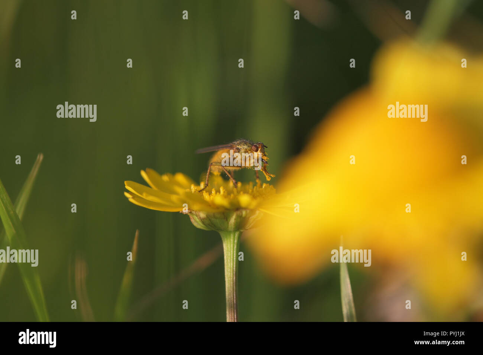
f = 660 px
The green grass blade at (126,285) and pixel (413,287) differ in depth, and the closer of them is the green grass blade at (126,285).
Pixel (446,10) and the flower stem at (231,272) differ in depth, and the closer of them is the flower stem at (231,272).
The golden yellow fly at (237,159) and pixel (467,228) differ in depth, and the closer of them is the golden yellow fly at (237,159).
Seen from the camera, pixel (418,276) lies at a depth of 12.3cm.
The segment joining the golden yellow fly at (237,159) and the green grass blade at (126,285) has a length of 2.5cm.
